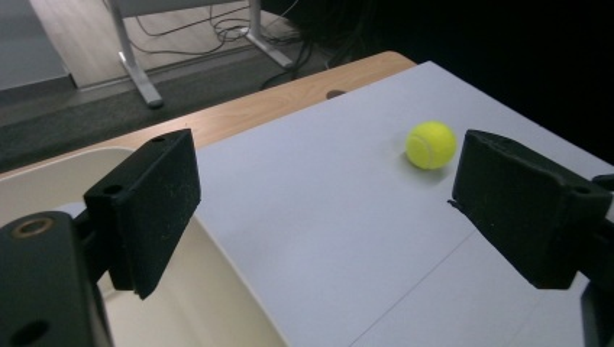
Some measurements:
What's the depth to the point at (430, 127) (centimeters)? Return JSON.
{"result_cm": 41.7}
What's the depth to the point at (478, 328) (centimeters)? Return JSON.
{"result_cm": 30.7}
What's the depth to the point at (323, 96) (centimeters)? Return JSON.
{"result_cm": 58.5}
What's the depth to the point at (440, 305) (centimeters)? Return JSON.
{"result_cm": 31.8}
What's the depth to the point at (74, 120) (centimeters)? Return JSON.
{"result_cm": 137.7}
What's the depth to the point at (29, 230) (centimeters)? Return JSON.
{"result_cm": 6.2}
